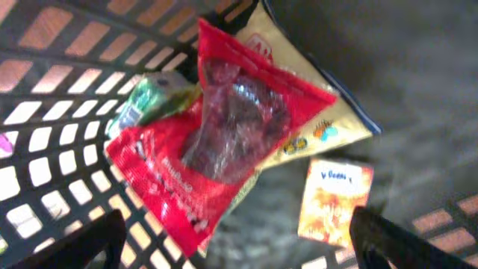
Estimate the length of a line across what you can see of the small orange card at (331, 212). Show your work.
True span ~ 7.5 cm
Edge pixels: (326, 243), (342, 161)
Span in pixels = sqrt((342 - 326)**2 + (243 - 161)**2) = 84 px
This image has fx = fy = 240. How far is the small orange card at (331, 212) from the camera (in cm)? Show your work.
Depth = focal length * true span / span in pixels = 240 * 7.5 / 84 = 21.4 cm
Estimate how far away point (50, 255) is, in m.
0.061
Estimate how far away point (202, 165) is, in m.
0.164
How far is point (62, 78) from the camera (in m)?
0.147
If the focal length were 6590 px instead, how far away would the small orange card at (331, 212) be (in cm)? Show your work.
Depth = focal length * true span / span in pixels = 6590 * 7.5 / 84 = 588.4 cm
